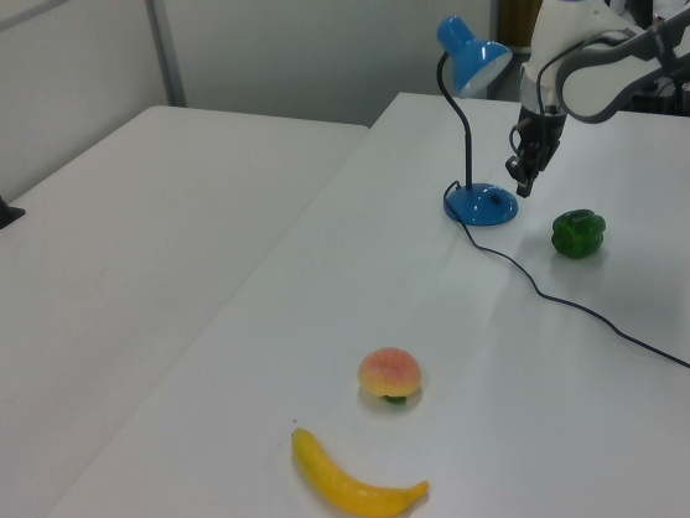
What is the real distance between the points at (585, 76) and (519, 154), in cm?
24.0
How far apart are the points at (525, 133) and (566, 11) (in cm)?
20.7
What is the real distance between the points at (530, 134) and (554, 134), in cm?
3.7
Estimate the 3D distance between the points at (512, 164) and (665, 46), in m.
0.335
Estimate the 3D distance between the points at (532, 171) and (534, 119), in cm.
10.6
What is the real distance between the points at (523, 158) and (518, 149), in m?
0.023
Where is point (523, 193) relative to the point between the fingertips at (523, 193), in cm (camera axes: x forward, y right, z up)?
-1.6, -0.3, -0.2
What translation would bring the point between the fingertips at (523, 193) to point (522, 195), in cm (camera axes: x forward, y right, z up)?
-1.6, -0.5, -0.4
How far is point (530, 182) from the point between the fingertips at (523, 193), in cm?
3.3
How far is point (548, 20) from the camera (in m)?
1.080
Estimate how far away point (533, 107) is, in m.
1.169
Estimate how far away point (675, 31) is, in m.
0.936
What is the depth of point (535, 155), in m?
1.243
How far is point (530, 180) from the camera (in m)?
1.292
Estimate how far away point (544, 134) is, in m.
1.199
